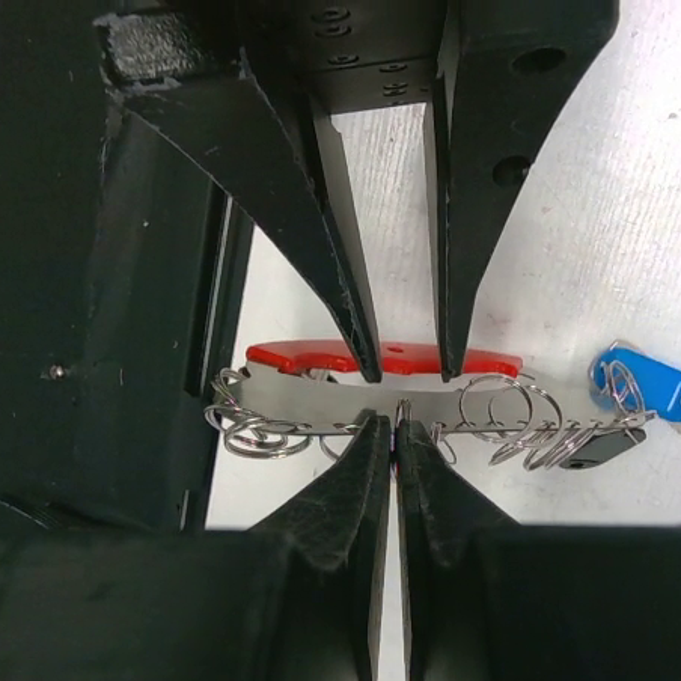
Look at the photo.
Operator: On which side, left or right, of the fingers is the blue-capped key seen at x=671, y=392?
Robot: right
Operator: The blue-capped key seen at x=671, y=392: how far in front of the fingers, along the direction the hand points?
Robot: ~7.0 cm
